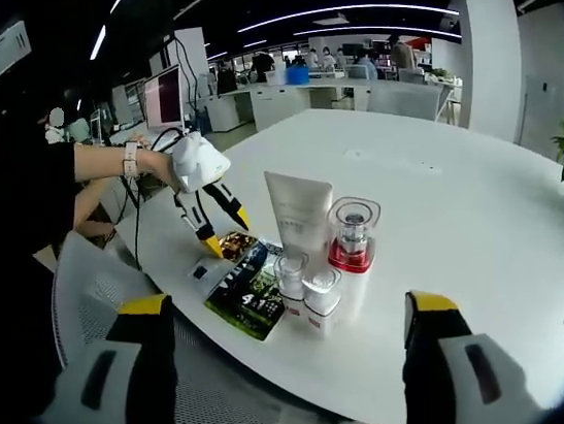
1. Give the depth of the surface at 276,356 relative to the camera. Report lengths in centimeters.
21.8 centimeters, roughly.
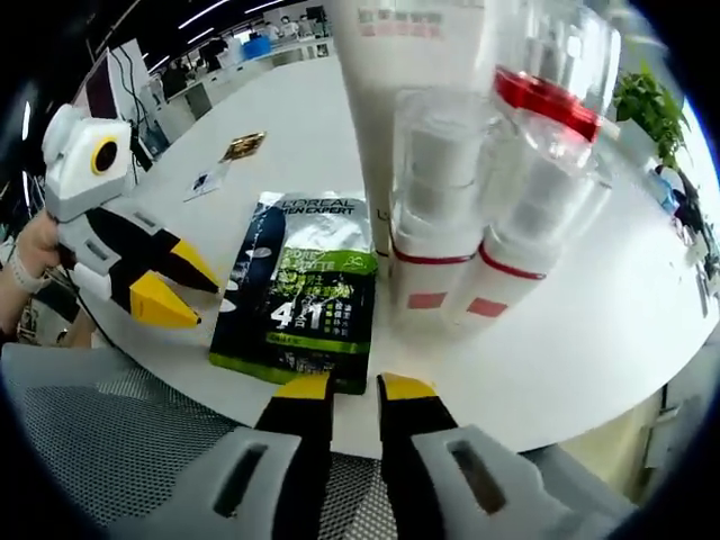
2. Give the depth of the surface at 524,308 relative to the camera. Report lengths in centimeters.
13.2 centimeters, roughly.
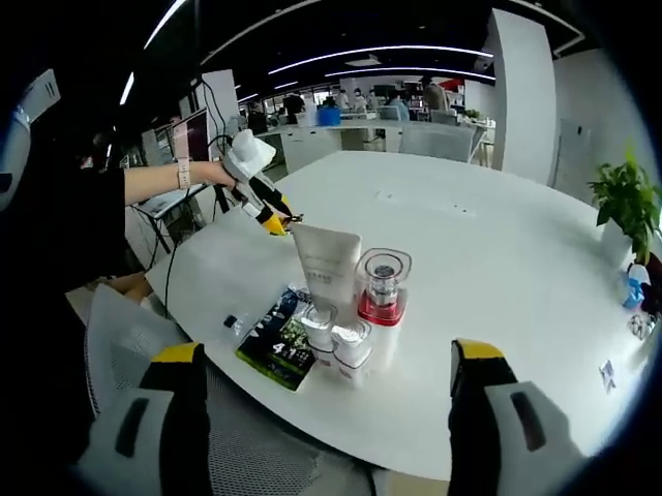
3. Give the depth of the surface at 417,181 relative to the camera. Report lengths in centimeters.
69.4 centimeters, roughly.
